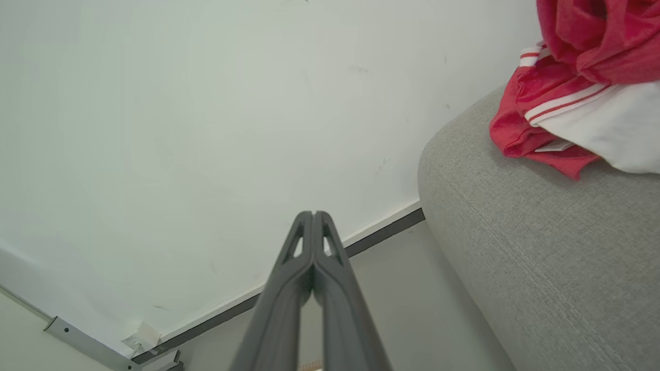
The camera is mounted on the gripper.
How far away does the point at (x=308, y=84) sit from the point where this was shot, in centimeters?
Around 61.4 centimeters.
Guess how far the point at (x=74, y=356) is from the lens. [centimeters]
Around 71.3 centimeters.
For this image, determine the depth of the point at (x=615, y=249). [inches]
Around 7.3 inches.
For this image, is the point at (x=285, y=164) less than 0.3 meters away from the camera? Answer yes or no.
No.
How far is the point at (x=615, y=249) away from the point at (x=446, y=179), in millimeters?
Around 195 millimeters.
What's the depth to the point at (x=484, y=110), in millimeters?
Around 388 millimeters.
